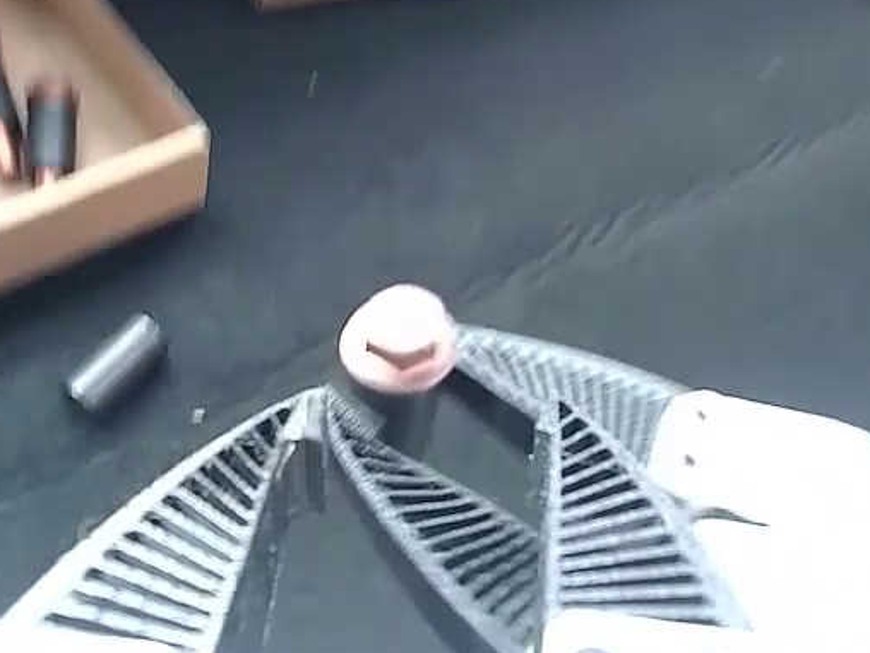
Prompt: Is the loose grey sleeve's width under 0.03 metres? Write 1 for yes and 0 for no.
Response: 1

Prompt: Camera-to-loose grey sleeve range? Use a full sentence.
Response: The distance between the lens and the loose grey sleeve is 0.264 metres.

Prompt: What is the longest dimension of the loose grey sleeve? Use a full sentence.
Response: The real-world length of the loose grey sleeve comes to approximately 0.038 metres.

